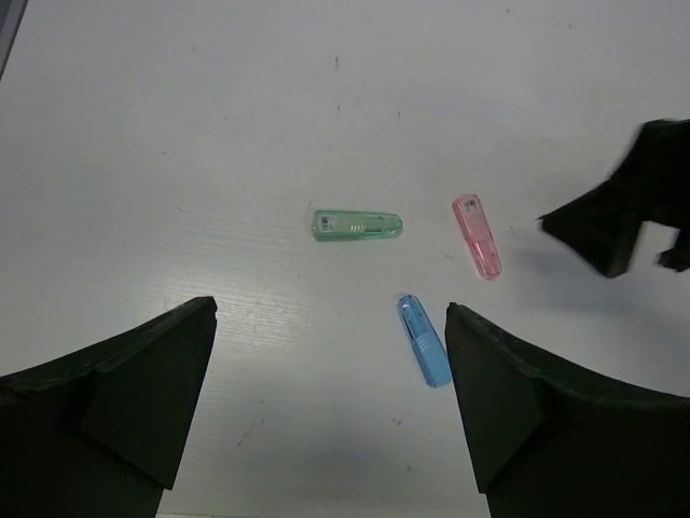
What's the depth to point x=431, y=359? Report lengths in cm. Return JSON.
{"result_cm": 37.3}
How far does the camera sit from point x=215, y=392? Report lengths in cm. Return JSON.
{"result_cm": 34.9}
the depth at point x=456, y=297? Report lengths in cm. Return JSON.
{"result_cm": 40.3}
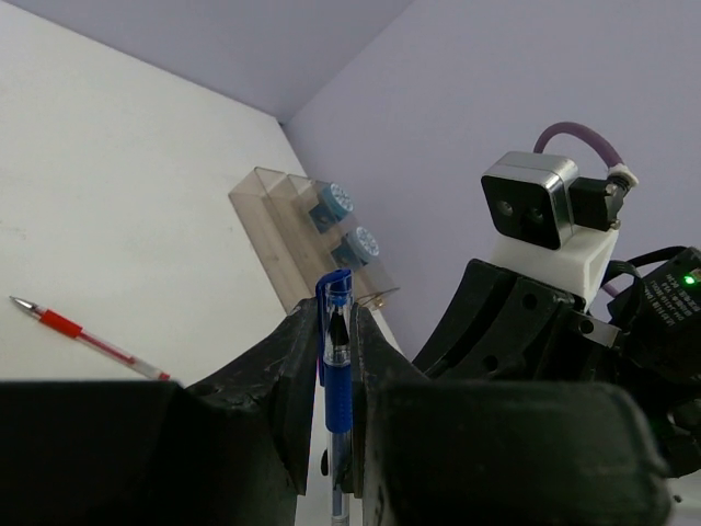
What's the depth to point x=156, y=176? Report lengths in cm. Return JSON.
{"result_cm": 51.6}
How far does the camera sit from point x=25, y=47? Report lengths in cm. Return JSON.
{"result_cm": 46.3}
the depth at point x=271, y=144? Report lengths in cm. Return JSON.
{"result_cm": 81.7}
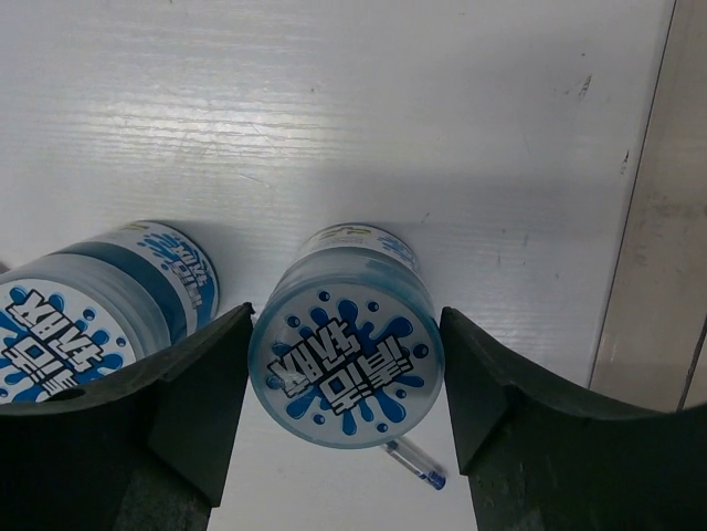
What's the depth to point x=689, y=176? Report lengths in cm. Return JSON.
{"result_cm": 18.5}
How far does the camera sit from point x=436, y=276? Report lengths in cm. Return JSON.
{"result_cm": 20.3}
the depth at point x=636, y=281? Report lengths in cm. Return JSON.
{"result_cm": 20.0}
